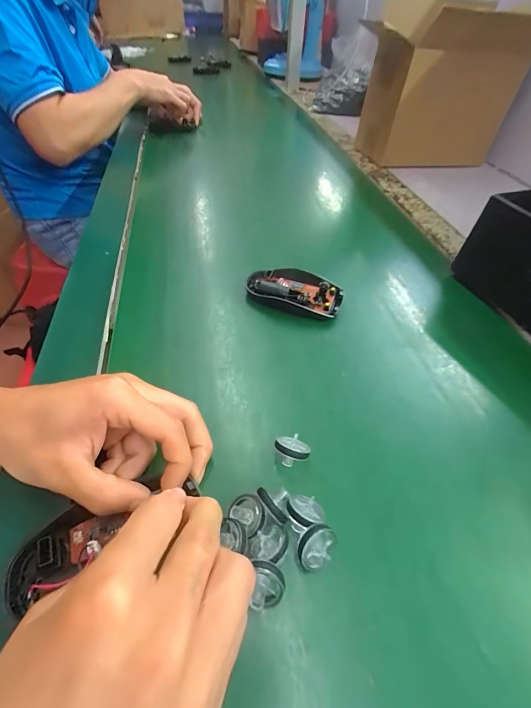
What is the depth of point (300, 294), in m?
0.341
